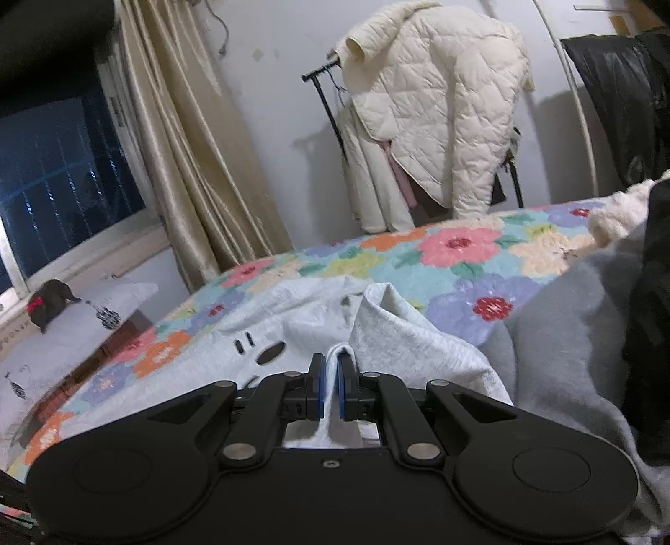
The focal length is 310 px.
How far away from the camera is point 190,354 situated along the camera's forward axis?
0.539m

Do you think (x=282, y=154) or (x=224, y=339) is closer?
(x=224, y=339)

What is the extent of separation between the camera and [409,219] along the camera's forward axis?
883 millimetres

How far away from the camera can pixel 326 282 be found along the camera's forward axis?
0.518 m

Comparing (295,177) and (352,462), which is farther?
(295,177)

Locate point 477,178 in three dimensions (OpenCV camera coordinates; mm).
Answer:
(357, -271, 657)

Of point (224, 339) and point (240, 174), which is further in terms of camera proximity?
point (240, 174)

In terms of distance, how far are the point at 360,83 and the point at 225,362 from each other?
745 millimetres

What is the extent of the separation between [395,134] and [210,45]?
1.235 m

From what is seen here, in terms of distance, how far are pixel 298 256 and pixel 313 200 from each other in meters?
0.691

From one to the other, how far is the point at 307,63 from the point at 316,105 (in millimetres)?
210

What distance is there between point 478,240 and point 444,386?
48.8 centimetres

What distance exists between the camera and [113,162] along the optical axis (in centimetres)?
116.0

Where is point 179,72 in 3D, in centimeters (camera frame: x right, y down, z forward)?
(-62.1, -91.0, 95.5)

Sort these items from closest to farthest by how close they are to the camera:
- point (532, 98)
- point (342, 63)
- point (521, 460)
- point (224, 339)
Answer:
point (521, 460) < point (224, 339) < point (342, 63) < point (532, 98)

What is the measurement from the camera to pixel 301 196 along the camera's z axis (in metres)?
1.442

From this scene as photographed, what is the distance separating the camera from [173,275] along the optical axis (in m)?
1.179

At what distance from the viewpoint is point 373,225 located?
0.960 m

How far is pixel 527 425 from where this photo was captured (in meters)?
0.058

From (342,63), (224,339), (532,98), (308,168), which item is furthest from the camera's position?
(308,168)

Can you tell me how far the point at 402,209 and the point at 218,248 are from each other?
0.668 meters

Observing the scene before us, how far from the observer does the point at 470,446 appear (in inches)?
2.16

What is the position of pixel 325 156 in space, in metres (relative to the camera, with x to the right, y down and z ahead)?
(-0.016, -0.595, 1.292)
